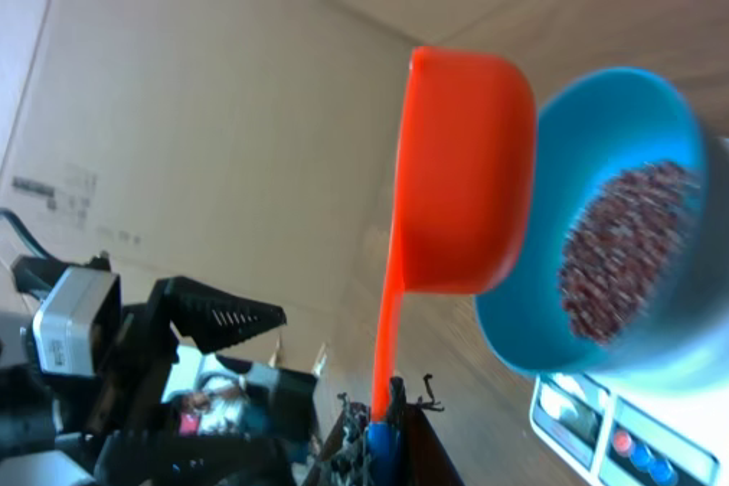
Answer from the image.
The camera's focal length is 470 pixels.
the orange scoop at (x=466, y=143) above/below tool axis (wrist cam) - 5.1 centimetres up
Image-frame vertical shift to point the jaws at the blue bowl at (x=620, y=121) - up
the scale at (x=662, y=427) fingertip range - 22.1 centimetres
the orange scoop z-depth - 10.2 centimetres
the orange scoop sideways correction - 1.5 centimetres to the right
